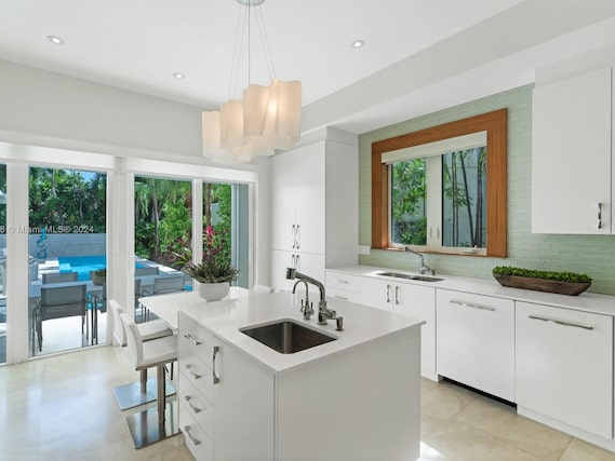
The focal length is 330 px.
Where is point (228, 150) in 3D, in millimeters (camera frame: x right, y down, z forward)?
(-542, -549, 2266)

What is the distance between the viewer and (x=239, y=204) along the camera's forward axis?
4.90 metres

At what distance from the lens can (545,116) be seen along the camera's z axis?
246 centimetres

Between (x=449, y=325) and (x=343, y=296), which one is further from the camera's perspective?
(x=343, y=296)

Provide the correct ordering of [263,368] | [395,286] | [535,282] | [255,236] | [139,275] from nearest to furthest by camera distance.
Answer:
[263,368] → [535,282] → [395,286] → [139,275] → [255,236]

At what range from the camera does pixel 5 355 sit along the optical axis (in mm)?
3245

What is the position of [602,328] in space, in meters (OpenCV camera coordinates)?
(1.79, 0.60, 2.06)

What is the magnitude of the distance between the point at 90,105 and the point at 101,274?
185 cm

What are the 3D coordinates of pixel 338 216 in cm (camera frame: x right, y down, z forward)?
(38, -17, 407)

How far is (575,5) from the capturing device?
2049mm

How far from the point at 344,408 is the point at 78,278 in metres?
3.57

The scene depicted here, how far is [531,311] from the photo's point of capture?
2344 mm

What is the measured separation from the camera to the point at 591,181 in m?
2.27

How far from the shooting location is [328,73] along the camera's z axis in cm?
333

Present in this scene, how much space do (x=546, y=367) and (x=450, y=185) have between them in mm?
1870

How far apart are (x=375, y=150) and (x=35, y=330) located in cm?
425

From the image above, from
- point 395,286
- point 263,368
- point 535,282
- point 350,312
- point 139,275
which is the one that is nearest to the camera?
point 263,368

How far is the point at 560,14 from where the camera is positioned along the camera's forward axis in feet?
6.89

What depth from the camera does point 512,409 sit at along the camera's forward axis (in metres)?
2.55

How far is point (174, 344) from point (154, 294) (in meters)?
1.89

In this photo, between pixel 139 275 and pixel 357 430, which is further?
pixel 139 275

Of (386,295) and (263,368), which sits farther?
(386,295)

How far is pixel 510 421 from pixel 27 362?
14.4 ft
